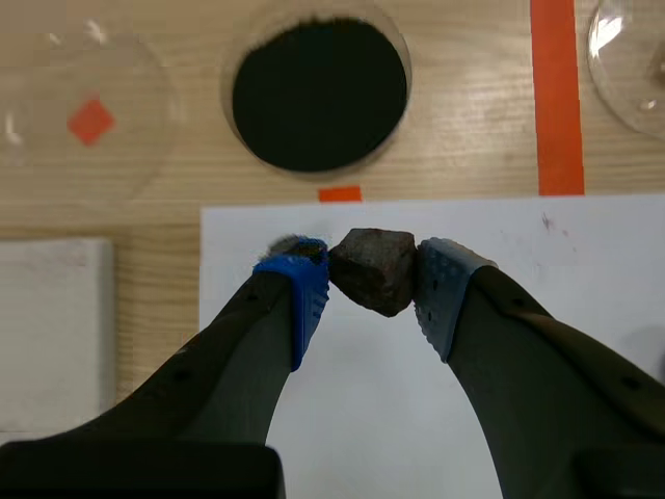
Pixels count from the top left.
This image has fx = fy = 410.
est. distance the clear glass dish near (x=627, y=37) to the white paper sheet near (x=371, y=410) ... 20.7cm
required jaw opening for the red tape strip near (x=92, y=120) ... 2.1cm
